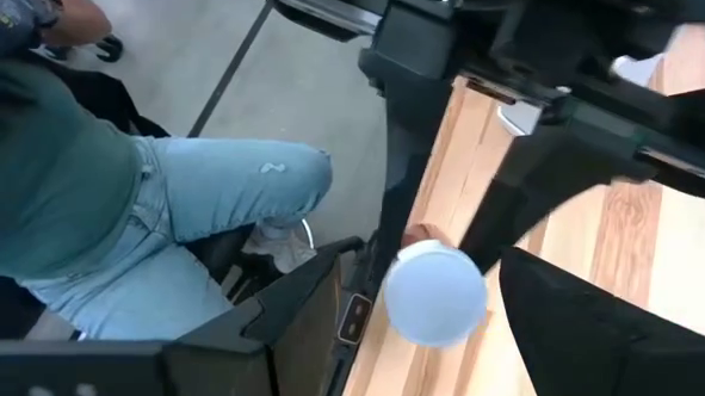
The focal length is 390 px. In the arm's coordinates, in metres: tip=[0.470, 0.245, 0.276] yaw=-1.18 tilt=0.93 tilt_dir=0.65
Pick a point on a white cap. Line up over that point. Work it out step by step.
White cap: at (434, 295)
Spot straight below the gripper: (430, 272)
Gap right in the image ≈ -0.001 m
Gap up in the image ≈ -0.005 m
Image right, in the arm's axes = (cos(yaw), sin(yaw)) = (cos(-1.18), sin(-1.18)) = (0.381, -0.925)
Image up, in the arm's axes = (-sin(yaw), cos(yaw)) = (0.925, 0.381)
Move = gap right * image right + gap up * image up = -0.001 * (0.381, -0.925) + (-0.005) * (0.925, 0.381) = (-0.005, -0.001) m
New position = tip + move = (0.470, 0.245) + (-0.005, -0.001) = (0.465, 0.244) m
Distance to move = sqrt((-0.005)^2 + (-0.001)^2) = 0.005 m
Lined up already (within 0.02 m)? 0.005 < 0.02, so yes
